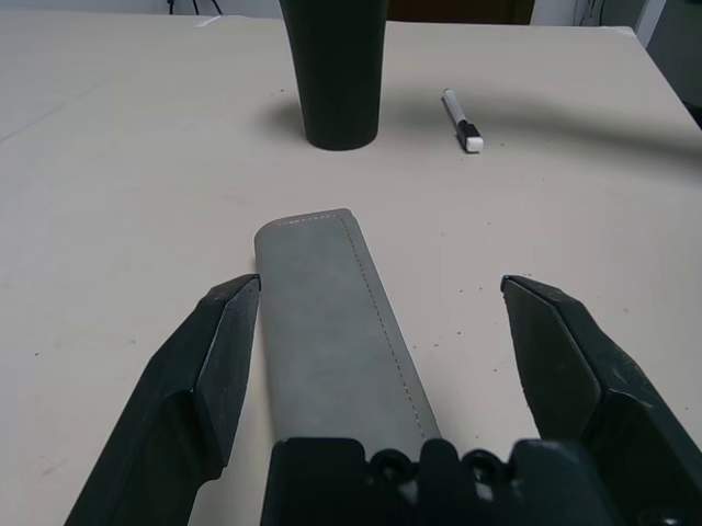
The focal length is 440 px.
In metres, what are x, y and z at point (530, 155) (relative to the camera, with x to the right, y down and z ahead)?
(0.136, -0.082, 0.325)

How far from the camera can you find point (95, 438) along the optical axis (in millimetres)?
175

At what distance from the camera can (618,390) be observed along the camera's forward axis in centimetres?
7.5

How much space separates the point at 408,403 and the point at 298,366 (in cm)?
4.4

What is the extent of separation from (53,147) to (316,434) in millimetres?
368

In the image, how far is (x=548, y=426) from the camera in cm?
9.4

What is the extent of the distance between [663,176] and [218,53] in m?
0.501

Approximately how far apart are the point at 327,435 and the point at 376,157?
0.234 m

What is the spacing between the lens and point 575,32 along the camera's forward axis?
0.544m

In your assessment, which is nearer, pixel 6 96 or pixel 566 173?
pixel 566 173

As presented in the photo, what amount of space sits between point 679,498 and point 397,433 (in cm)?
9.4

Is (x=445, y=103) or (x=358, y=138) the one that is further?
(x=445, y=103)

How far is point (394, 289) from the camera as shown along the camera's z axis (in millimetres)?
229

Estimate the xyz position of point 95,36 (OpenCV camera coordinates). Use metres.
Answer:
(-0.374, -0.334, 0.629)

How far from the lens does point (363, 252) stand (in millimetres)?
213

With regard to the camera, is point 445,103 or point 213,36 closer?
point 445,103

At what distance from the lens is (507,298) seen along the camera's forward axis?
0.396 ft

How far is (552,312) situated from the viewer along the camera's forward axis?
0.096 m

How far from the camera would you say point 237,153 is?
13.65 inches

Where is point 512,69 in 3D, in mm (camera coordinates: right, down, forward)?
(173, -207, 457)

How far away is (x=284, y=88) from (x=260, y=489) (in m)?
0.393

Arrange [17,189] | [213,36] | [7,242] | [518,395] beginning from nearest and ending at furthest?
[518,395] → [7,242] → [17,189] → [213,36]

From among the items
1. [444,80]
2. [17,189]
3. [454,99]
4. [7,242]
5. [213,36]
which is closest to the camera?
[7,242]
